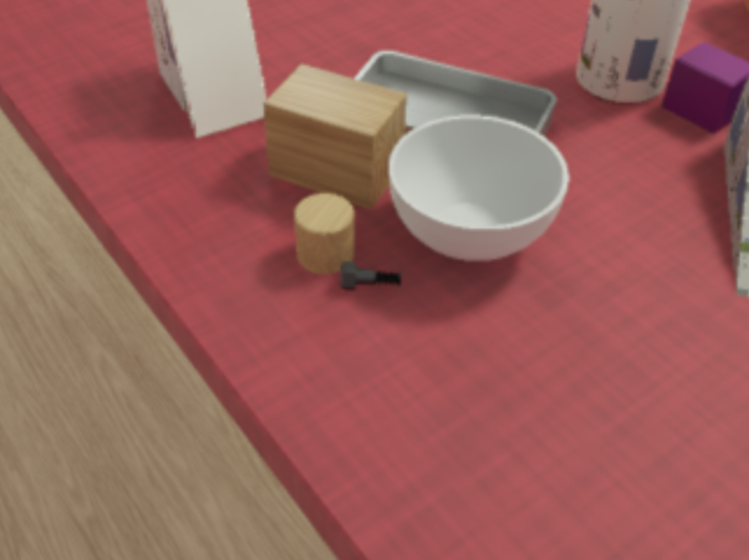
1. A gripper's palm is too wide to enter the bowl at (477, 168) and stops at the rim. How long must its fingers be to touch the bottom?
40 millimetres
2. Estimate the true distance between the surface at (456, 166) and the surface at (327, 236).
92 millimetres
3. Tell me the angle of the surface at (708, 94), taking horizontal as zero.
90 degrees
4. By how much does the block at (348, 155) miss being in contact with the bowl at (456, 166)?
11 millimetres
